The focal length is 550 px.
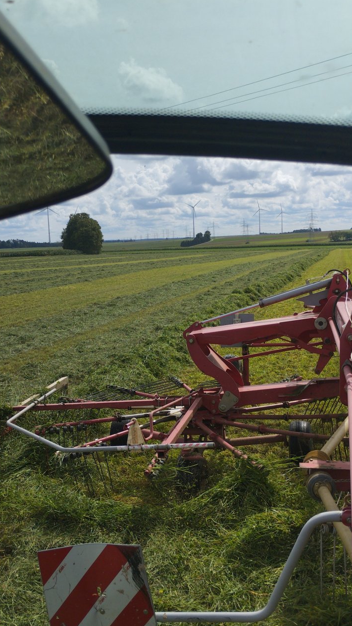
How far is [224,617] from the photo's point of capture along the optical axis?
2534mm

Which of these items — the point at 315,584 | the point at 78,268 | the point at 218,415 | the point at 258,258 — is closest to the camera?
the point at 315,584

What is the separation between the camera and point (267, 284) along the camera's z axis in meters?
21.1

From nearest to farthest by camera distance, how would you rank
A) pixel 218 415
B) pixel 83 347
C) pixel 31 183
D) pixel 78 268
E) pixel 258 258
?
pixel 31 183 → pixel 218 415 → pixel 83 347 → pixel 78 268 → pixel 258 258

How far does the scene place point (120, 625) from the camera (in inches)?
101

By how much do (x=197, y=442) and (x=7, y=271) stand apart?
111ft

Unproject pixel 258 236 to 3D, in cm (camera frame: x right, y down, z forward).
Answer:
(1076, -988, 7265)

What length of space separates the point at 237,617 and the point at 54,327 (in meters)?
12.8

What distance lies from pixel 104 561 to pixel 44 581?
299mm

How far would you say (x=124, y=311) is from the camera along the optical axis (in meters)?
17.3

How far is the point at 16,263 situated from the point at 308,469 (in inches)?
1654

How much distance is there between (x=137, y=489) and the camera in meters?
5.16

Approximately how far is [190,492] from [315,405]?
10.0 ft

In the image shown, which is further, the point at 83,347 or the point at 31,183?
the point at 83,347

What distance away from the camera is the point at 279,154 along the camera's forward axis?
12.6 ft

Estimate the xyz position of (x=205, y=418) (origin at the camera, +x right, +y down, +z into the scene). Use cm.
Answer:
(30, 109, 564)

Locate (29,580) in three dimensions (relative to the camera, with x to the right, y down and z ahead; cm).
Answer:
(-97, 177, 359)

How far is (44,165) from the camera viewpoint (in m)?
1.93

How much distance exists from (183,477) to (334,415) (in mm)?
1817

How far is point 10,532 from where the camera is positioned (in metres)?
4.27

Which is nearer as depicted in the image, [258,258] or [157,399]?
[157,399]

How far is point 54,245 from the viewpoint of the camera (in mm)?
16787

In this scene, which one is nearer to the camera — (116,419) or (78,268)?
(116,419)
